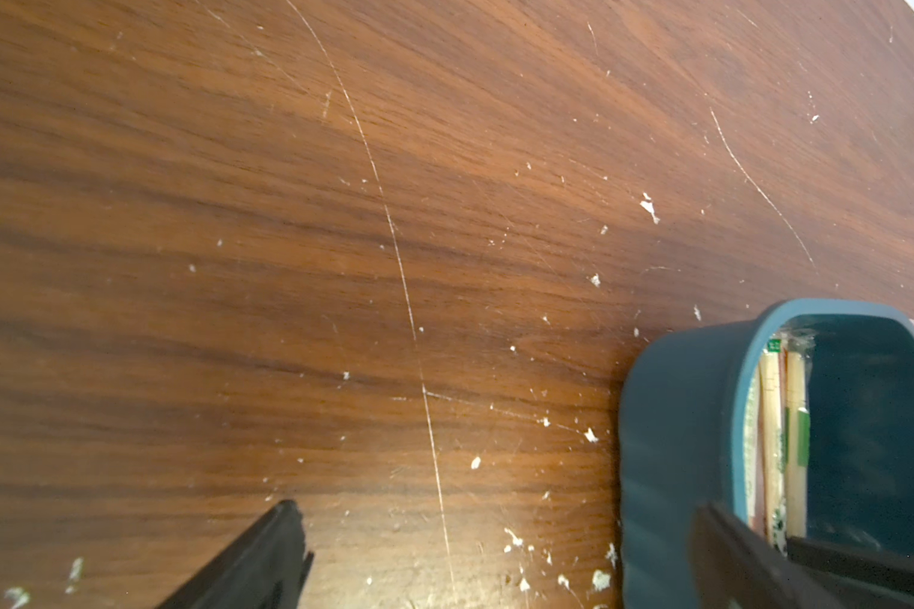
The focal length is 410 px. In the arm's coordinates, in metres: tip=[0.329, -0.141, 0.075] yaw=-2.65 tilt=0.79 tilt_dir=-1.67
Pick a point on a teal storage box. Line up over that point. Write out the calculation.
Teal storage box: pixel (876, 472)
Going straight down, the gripper lands at: (415, 451)
Gap right in the image ~ 0.238 m
Gap up in the image ~ -0.028 m
Image right, in the arm's axes = (cos(yaw), sin(yaw)) = (cos(-2.65), sin(-2.65)) = (-0.882, -0.472)
Image up, in the arm's axes = (-sin(yaw), cos(yaw)) = (0.472, -0.882)
Move = gap right * image right + gap up * image up = 0.238 * (-0.882, -0.472) + (-0.028) * (0.472, -0.882) = (-0.223, -0.088) m
Target = tip + move = (0.329, -0.141) + (-0.223, -0.088) = (0.106, -0.229) m
Distance to move = sqrt((-0.223)**2 + (-0.088)**2) = 0.240 m
Lined up to begin with (within 0.02 m)? 0.240 >= 0.02, so no
